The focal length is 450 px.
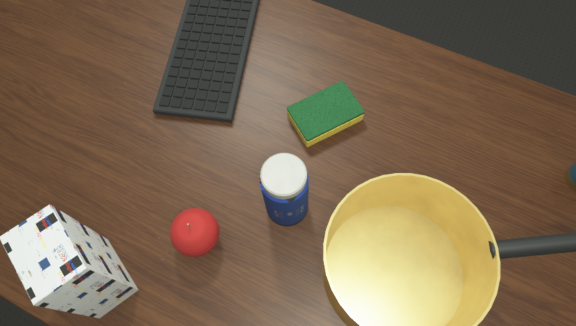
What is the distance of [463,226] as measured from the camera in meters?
0.576

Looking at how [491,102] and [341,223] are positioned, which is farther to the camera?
[491,102]

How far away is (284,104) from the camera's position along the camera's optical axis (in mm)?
731

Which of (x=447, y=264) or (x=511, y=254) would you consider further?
(x=447, y=264)

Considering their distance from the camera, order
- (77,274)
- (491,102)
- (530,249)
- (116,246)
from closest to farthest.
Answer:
(77,274) → (530,249) → (116,246) → (491,102)

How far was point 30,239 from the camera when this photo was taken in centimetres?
48.4

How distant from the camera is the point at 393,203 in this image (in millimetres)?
642

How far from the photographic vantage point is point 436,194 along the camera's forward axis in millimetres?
574

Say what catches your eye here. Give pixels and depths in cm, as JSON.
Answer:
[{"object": "keyboard", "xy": [207, 60], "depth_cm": 75.1}, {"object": "sponge", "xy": [325, 113], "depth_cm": 69.2}, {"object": "box", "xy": [66, 265], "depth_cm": 47.2}, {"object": "jar", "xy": [284, 189], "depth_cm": 53.2}]

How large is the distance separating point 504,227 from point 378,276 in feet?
0.647

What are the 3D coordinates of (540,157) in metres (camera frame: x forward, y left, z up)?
(0.679, -0.383, 0.008)

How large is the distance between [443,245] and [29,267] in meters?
0.514

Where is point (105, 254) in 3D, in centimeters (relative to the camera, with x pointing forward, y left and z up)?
(58.1, 23.7, -11.9)

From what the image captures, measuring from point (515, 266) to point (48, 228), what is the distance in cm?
59.3

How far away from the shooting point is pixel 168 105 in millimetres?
719

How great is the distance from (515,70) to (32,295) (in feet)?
5.871

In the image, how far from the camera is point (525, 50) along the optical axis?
1.776 m

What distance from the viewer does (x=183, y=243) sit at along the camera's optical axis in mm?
588
